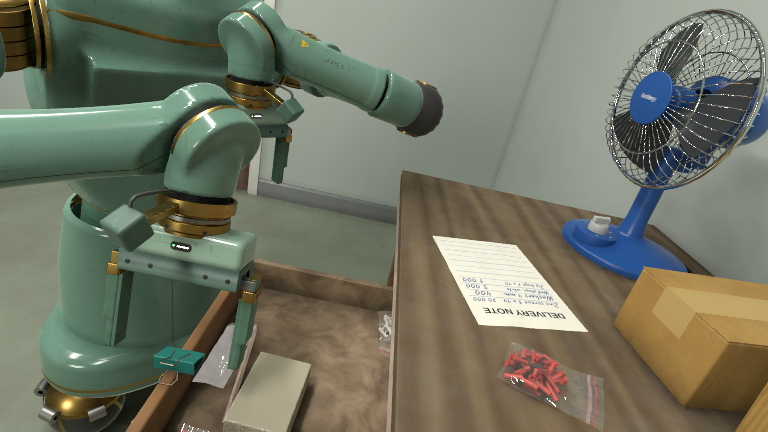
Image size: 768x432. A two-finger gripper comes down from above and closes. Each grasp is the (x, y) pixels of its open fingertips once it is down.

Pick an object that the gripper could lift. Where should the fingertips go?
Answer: [[521, 398], [541, 361]]

